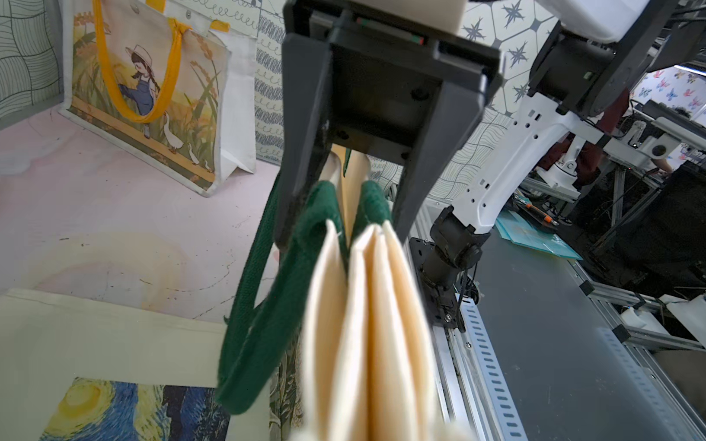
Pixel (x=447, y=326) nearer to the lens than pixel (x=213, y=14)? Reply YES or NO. YES.
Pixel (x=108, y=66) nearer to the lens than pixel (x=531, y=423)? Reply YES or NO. NO.
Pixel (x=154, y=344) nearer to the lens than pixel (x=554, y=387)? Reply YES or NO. YES.
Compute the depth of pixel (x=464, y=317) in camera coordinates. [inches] 20.5 inches.
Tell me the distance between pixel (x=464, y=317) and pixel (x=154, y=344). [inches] 18.2 inches.
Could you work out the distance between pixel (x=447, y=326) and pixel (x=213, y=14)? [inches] 27.2 inches.
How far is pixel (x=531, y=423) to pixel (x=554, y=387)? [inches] 3.9 inches.
